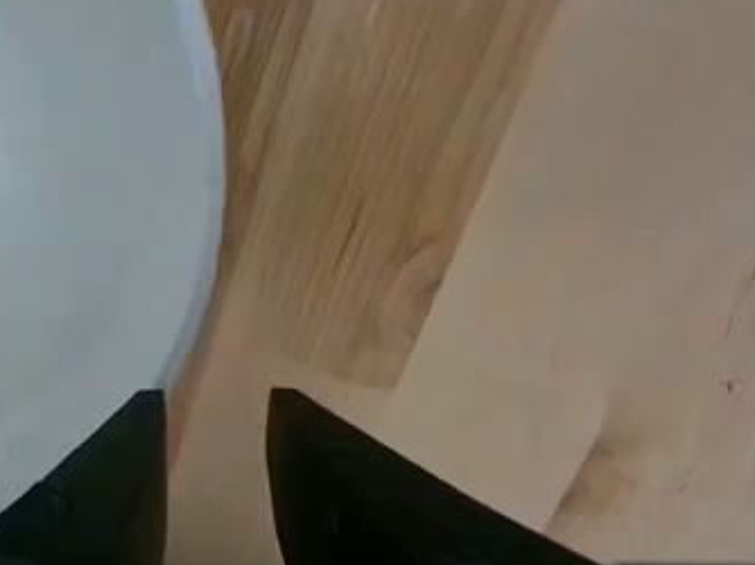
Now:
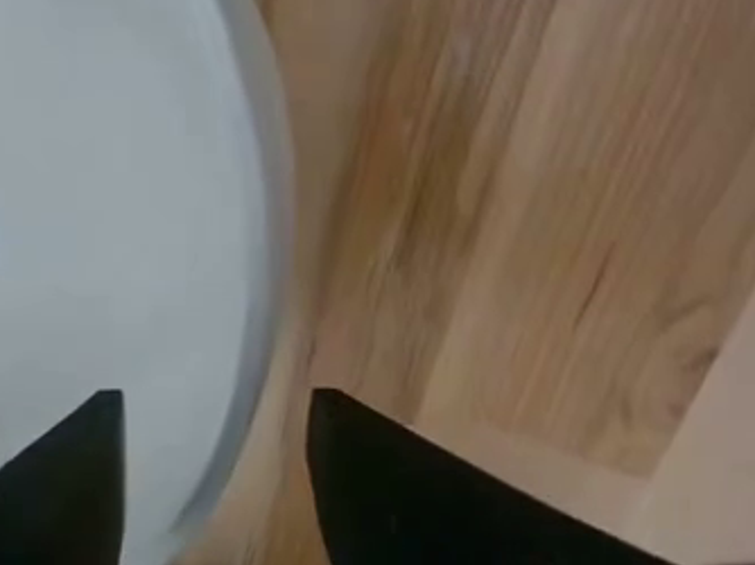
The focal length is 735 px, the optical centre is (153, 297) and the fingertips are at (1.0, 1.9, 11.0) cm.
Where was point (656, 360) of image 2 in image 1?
[395, 293]
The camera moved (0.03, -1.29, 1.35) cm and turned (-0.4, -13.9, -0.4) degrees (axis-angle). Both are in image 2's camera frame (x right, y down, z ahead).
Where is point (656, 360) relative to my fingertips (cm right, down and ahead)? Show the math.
Same point in image 1: (395, 293)
Lens distortion: small
With the camera's turn undone = (395, 293) rotated by (0.4, 13.9, 0.4) degrees = (615, 290)
Shift in y = 290 - 360 = -70 px
Pixels from centre = 290 - 297 = -7 px
Depth = (focal length * move down - pixels from centre * move ahead) / shift = (735 * (-1.29) - (-7) * 1.35) / (-70) = (-948.15 - (-9.45)) / (-70) = -938.7 / (-70) = 13.4 cm
Right of the camera = (x - centre x) * depth / focal length = (656 - 153) * 13.4 / 735 = 9.2 cm
Down from the camera = (y - centre y) * depth / focal length = (360 - 297) * 13.4 / 735 = 1.1 cm
Offset = (right, down, depth) - fingertips = (9.2, 1.1, 13.4) - (1.0, 1.9, 11.0) = (8.2, -0.8, 2.4) cm
Between the fingers? no
